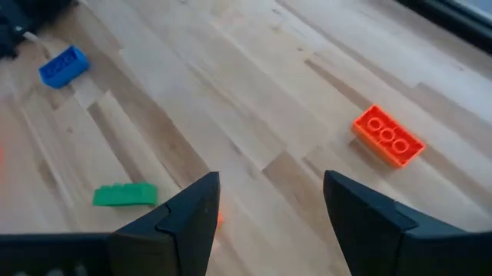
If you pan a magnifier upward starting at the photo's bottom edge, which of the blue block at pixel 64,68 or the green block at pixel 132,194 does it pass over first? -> The green block
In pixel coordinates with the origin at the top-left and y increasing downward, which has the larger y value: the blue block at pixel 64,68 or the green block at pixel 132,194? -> The green block
